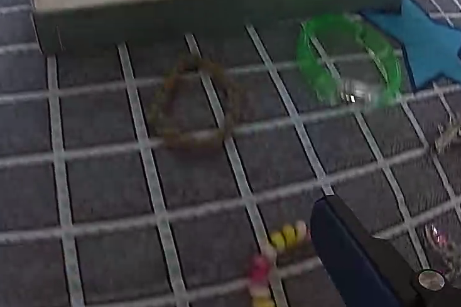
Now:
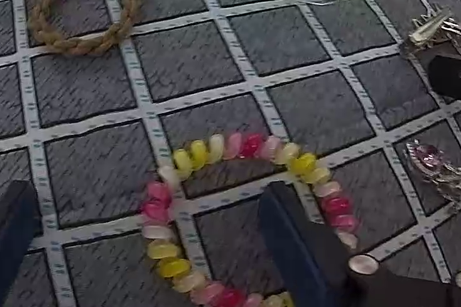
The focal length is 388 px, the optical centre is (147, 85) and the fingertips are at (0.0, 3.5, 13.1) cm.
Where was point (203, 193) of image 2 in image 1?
[288, 263]
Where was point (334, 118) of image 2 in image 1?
[376, 208]
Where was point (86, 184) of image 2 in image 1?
[206, 255]
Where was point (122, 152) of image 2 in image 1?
[232, 231]
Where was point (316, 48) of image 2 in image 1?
[366, 151]
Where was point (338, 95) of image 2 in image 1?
[380, 190]
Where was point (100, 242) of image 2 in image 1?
[217, 299]
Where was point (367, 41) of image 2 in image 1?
[403, 145]
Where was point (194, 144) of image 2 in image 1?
[284, 227]
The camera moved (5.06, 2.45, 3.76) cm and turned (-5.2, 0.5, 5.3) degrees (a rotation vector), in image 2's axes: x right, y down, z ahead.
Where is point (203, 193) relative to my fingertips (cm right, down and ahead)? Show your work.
Match in image 1: (288, 263)
Lens distortion: too large to triangulate
Depth by eye ≈ 12.4 cm
Right of the camera = (x − centre x) × depth / focal length = (203 − 147) × 12.4 / 388 = 1.8 cm
Down from the camera = (y − centre y) × depth / focal length = (193 − 85) × 12.4 / 388 = 3.5 cm
Offset = (right, down, depth) − fingertips = (1.8, 3.5, 12.4) − (0.0, 3.5, 13.1) = (1.8, 0.0, -0.7) cm
Between the fingers? yes
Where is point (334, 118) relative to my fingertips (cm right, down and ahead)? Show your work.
Match in image 1: (376, 208)
Lens distortion: too large to triangulate
Depth by eye ≈ 13.8 cm
Right of the camera ≈ 7.2 cm
Down from the camera ≈ 1.3 cm
Offset = (right, down, depth) − fingertips = (7.2, 1.3, 13.8) − (0.0, 3.5, 13.1) = (7.2, -2.2, 0.7) cm
Between the fingers? no
